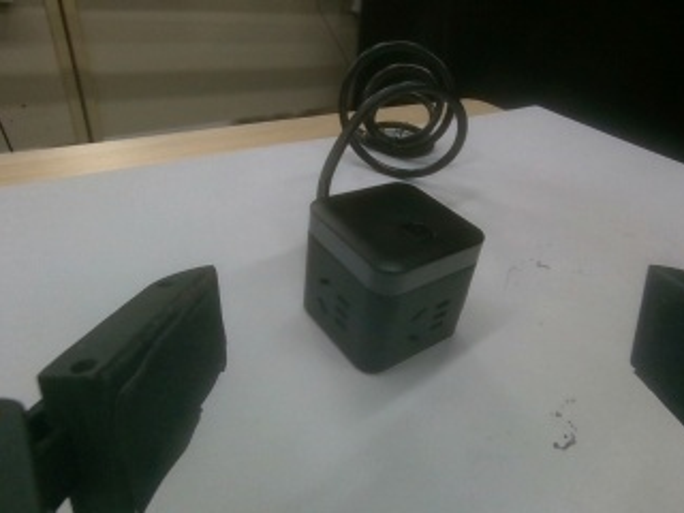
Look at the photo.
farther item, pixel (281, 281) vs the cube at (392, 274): Pixel (281, 281).
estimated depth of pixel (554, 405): 0.196 meters.
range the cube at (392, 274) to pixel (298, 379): 0.063 meters.
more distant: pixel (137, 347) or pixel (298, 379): Pixel (298, 379).
